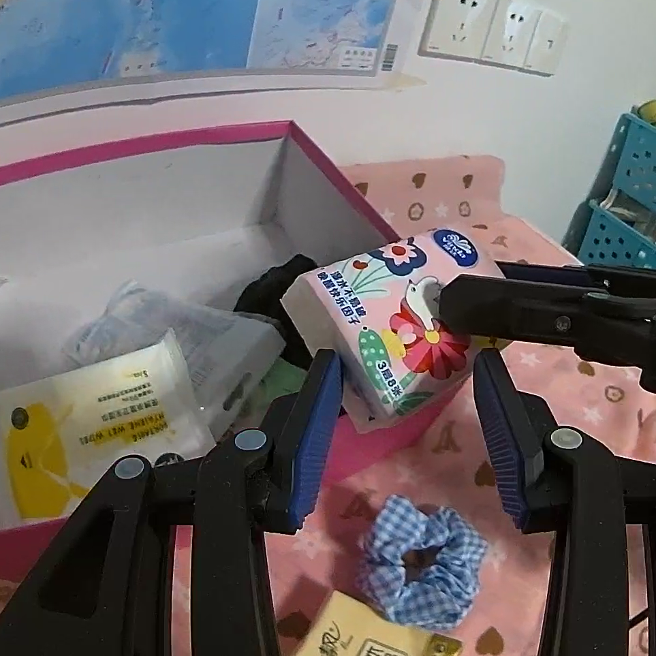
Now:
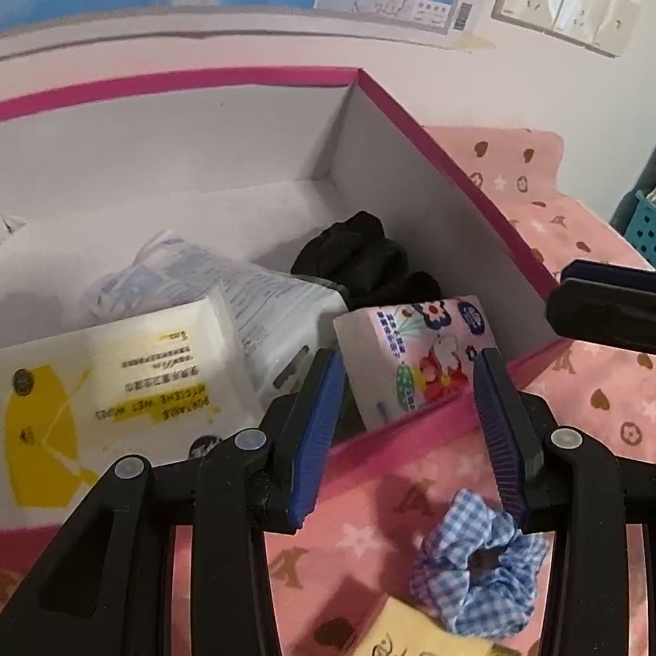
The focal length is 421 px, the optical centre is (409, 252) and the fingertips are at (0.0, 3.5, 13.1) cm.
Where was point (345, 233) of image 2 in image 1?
[277, 275]
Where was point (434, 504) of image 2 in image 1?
[375, 510]
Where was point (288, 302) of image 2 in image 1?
[232, 337]
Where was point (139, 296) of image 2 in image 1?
[111, 341]
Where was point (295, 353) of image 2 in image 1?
[239, 380]
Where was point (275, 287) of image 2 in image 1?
[220, 325]
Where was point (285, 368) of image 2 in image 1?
[231, 393]
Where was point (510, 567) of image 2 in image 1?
[446, 564]
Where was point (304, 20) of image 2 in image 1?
[239, 79]
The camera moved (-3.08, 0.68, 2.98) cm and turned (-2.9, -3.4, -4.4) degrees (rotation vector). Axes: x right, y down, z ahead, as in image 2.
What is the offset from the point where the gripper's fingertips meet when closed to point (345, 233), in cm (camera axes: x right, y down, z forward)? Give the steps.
Same point in image 1: (277, 275)
Lens distortion: too large to triangulate
Estimated depth ≈ 22.4 cm
Right of the camera = (x - centre x) * depth / focal length = (345 - 409) * 22.4 / 421 = -3.4 cm
Down from the camera = (y - centre y) * depth / focal length = (233 - 252) * 22.4 / 421 = -1.0 cm
Offset = (right, down, depth) - fingertips = (-3.4, -1.0, 22.4) - (0.0, 3.5, 13.1) = (-3.4, -4.5, 9.3) cm
Would the fingertips close on that exact spot? no
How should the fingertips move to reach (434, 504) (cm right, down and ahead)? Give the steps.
Same point in image 1: (375, 510)
Lens distortion: too large to triangulate
Estimated depth ≈ 19.5 cm
Right of the camera ≈ 1.3 cm
Down from the camera ≈ 13.4 cm
Offset = (right, down, depth) - fingertips = (1.3, 13.4, 19.5) - (0.0, 3.5, 13.1) = (1.3, 9.9, 6.4) cm
Would the fingertips close on that exact spot? no
